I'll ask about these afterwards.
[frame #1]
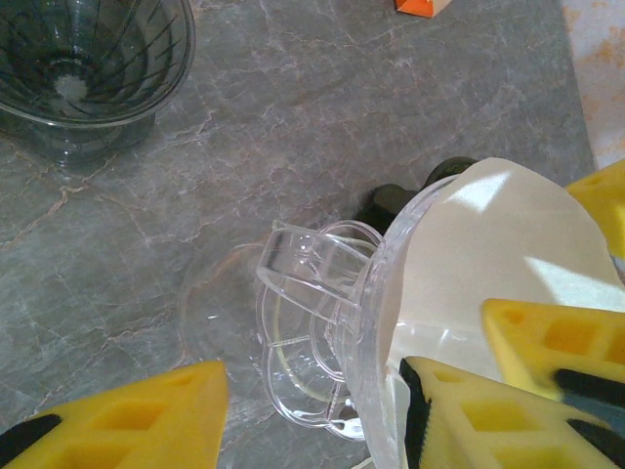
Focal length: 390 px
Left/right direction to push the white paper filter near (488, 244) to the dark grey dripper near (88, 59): left.
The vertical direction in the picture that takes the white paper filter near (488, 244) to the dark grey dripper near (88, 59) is up.
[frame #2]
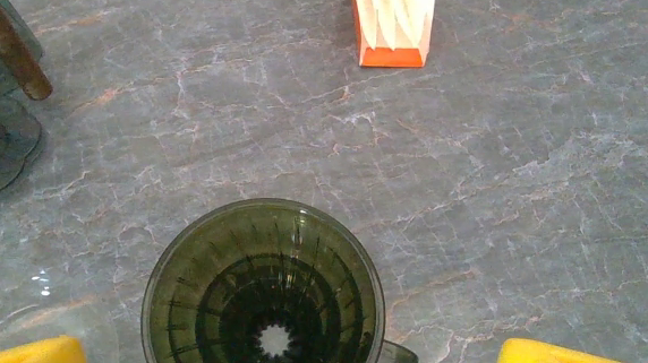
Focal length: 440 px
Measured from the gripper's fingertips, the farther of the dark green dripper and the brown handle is the brown handle.
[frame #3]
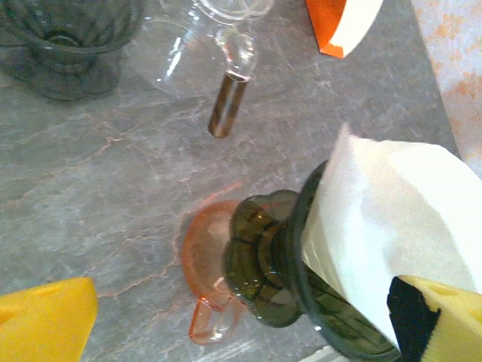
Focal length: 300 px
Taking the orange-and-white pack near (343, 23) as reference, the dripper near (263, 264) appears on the left side in the photo.
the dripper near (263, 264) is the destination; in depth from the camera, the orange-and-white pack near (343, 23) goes closer
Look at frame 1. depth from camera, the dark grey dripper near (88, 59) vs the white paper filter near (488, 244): farther
